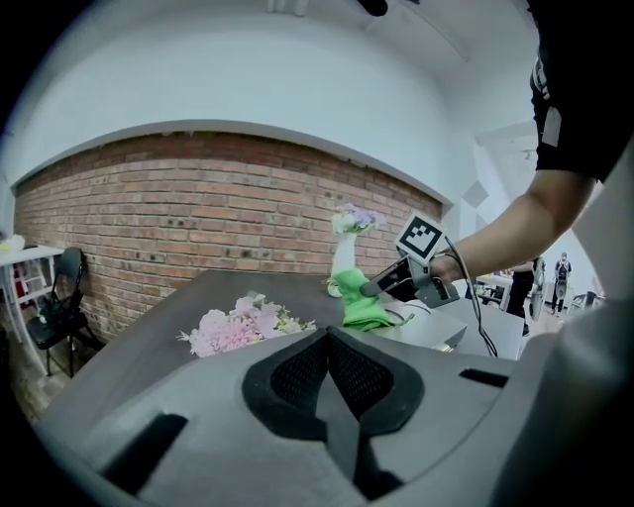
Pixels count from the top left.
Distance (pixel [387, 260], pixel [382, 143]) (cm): 74.0
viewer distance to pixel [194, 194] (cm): 55.8
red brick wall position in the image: [197, 214]
